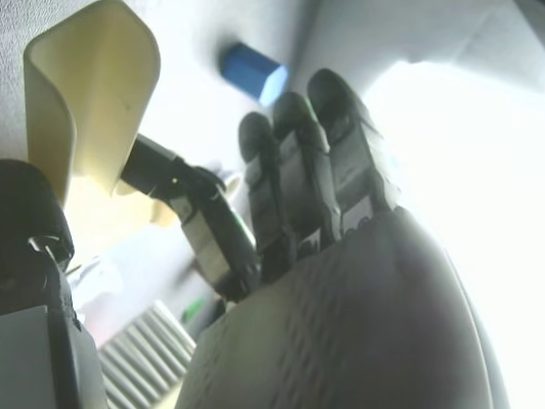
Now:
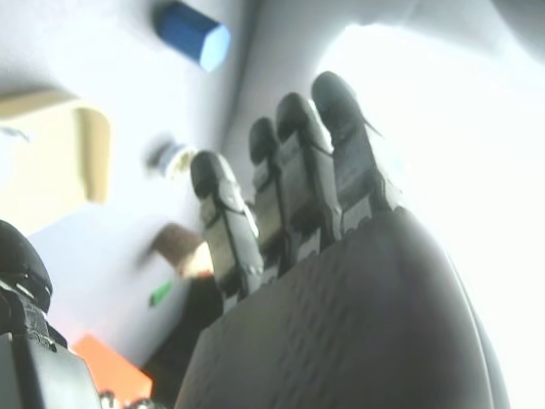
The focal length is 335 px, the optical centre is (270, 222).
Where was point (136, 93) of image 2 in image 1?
[196, 126]
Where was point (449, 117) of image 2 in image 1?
[496, 151]
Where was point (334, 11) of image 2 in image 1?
[383, 49]
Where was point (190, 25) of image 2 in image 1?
[250, 64]
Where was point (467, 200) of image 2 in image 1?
[511, 232]
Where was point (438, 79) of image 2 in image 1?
[486, 115]
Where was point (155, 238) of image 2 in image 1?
[195, 258]
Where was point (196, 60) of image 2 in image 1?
[255, 97]
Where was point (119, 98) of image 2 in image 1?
[181, 132]
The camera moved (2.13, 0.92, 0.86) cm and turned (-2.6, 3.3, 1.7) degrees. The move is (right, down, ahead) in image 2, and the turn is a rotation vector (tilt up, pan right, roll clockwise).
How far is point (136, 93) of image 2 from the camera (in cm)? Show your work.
Match in image 1: (196, 126)
Lens distortion: small
With the camera's turn undone = (196, 126) rotated by (2.6, -3.3, -1.7) degrees = (171, 110)
Disparity in x = 171 - 136 = 35 px
Pixels from centre = 171 - 270 = -99 px
Depth = (focal length * move right - pixels from centre * move ahead) / disparity = (335 * 2.13 - (-99) * 0.86) / 35 = (713.55 - (-85.14)) / 35 = 798.69 / 35 = 22.8 cm
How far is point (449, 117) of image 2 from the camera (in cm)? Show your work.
Match in image 1: (496, 151)
Lens distortion: small
With the camera's turn undone = (496, 151) rotated by (2.6, -3.3, -1.7) degrees = (469, 132)
Disparity in x = 469 - 449 = 20 px
Pixels from centre = 469 - 270 = 199 px
Depth = (focal length * move right - pixels from centre * move ahead) / disparity = (335 * 2.13 - 199 * 0.86) / 20 = (713.55 - 171.14) / 20 = 542.41 / 20 = 27.1 cm
